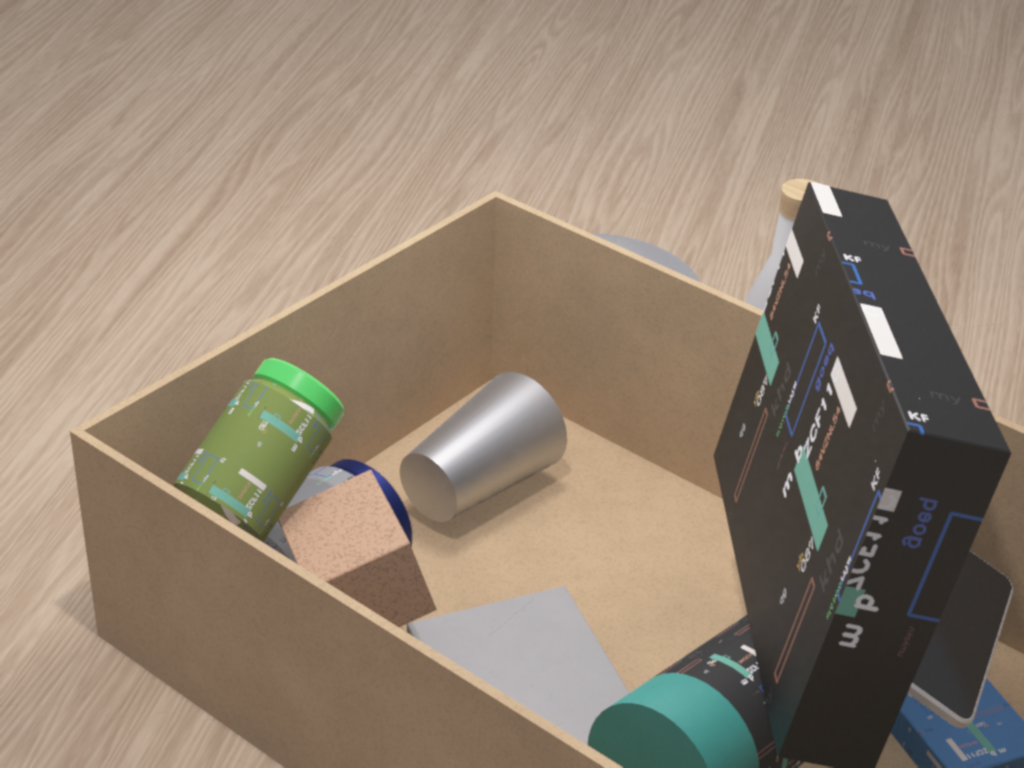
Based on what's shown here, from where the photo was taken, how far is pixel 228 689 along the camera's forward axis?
45.40 inches

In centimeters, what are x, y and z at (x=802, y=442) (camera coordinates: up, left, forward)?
(-3.2, -16.1, 103.4)

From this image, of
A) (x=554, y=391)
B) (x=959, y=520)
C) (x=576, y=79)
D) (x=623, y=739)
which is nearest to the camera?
(x=959, y=520)

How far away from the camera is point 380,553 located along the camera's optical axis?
1093 mm

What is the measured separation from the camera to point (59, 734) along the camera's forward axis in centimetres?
116.7

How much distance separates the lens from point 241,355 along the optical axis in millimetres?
1231

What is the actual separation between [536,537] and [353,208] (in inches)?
19.16

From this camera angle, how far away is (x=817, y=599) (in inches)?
37.40

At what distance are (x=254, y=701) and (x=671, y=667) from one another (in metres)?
0.264

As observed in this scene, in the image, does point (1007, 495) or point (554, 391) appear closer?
point (1007, 495)

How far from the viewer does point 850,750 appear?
0.959 metres

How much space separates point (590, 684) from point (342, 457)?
0.292 m

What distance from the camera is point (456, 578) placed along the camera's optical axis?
1.291m

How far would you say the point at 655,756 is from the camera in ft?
3.305

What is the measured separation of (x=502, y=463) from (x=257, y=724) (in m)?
0.272

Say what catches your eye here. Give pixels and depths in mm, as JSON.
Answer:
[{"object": "box", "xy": [359, 549], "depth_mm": 1101}]

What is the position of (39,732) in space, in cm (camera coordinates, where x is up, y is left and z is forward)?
(-21.8, 29.5, 116.8)

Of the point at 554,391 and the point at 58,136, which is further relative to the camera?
the point at 58,136
